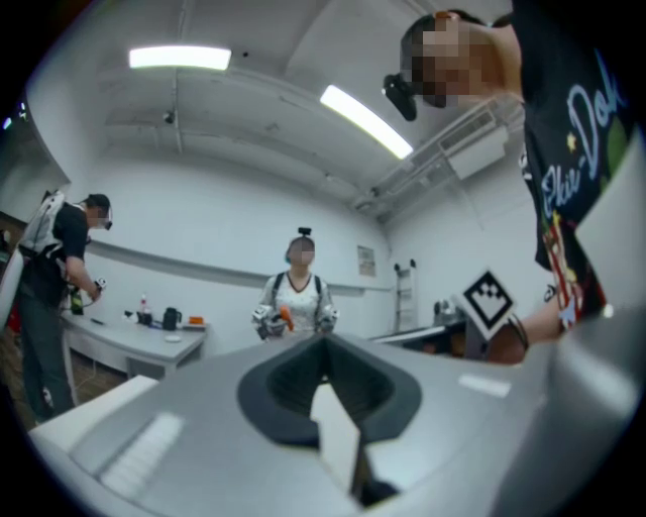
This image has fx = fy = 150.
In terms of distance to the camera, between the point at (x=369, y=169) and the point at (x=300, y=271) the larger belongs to the point at (x=369, y=169).
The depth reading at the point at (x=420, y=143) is 1.78 m.
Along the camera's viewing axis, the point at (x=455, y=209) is 2.02 m out.
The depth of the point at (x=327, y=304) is 0.92 m.
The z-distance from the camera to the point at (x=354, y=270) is 2.53 m.
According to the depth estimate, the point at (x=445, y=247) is 2.13 m from the camera.
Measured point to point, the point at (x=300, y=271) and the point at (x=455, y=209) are 2.73 m apart.
